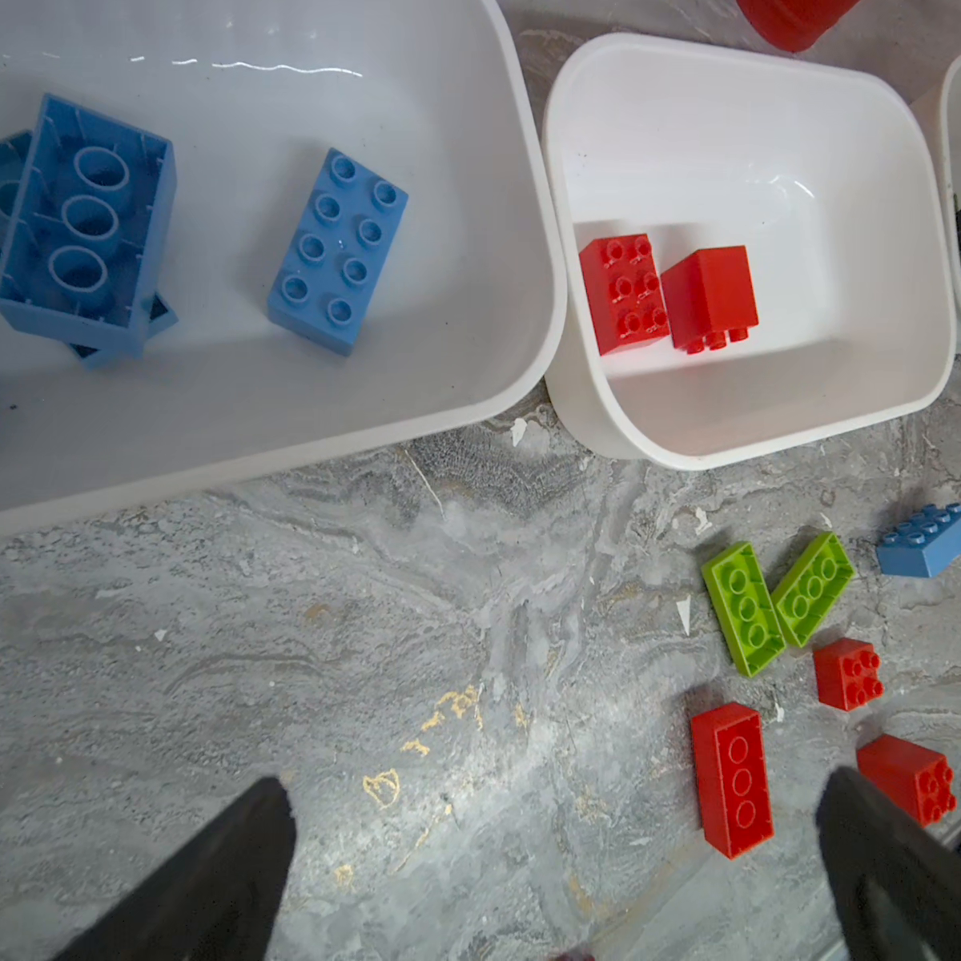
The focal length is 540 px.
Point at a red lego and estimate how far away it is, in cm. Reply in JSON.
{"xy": [726, 732], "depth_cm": 27.8}
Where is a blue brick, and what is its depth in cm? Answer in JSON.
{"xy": [337, 251], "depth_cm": 20.1}
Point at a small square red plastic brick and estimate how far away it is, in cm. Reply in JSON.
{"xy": [908, 772], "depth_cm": 32.1}
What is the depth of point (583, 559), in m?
0.266
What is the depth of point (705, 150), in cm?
28.3
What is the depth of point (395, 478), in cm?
22.9
